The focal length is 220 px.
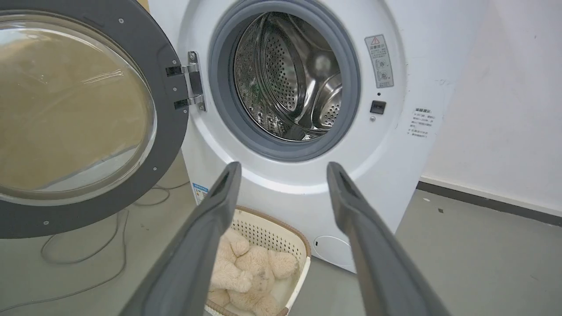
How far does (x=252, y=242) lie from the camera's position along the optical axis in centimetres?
65.0

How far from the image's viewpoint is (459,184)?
32.61 inches

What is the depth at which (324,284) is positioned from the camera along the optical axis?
58.7 centimetres

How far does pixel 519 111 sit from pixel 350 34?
28.46 inches

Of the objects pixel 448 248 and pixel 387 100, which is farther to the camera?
pixel 448 248

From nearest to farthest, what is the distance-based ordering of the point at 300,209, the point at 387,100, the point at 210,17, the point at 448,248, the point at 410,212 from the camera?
the point at 387,100 → the point at 210,17 → the point at 300,209 → the point at 448,248 → the point at 410,212

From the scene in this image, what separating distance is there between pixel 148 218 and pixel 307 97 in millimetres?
745

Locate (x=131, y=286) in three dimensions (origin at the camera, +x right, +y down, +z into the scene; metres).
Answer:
(-0.406, 0.351, 0.564)

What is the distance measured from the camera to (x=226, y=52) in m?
0.47

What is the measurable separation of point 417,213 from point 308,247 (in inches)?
21.63

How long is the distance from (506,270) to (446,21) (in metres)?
0.78

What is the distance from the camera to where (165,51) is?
0.43m

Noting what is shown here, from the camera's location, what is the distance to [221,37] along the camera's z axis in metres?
0.44

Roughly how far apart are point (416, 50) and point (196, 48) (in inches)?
17.11

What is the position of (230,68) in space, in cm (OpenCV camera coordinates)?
(-12.2, -21.4, 51.7)

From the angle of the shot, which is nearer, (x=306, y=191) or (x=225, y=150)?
(x=306, y=191)

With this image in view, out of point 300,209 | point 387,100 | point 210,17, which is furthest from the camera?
point 300,209

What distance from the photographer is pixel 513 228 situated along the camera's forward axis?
74.1 cm

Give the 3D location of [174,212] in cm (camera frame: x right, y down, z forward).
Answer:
(-40.2, 20.9, 81.1)

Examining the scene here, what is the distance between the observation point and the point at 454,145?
77.6 centimetres

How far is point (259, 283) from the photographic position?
489 millimetres

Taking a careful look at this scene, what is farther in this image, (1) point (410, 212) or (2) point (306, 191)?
(1) point (410, 212)

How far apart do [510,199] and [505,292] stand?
0.39 metres
